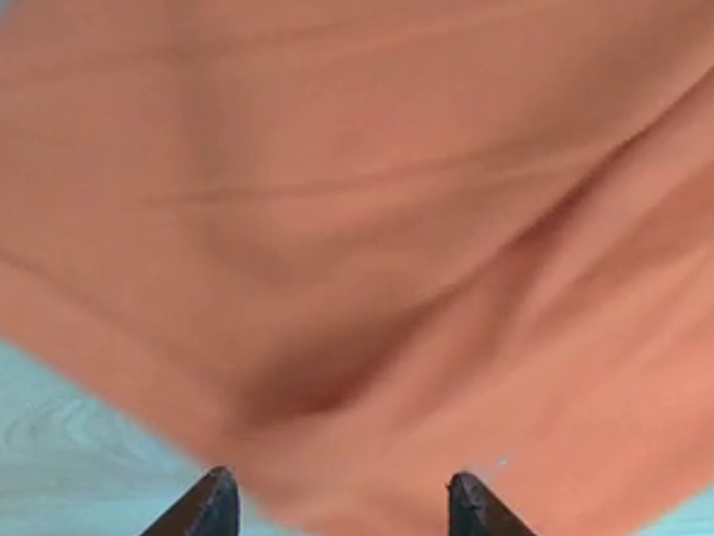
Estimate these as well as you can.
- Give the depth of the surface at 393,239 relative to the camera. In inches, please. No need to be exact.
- roughly 8 in
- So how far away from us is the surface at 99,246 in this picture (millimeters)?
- roughly 207 mm
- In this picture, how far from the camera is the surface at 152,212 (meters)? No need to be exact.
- roughly 0.20 m
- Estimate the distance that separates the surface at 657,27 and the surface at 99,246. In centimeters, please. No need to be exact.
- roughly 13 cm
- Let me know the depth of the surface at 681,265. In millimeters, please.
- roughly 229 mm
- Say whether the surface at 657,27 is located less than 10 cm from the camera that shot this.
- nope
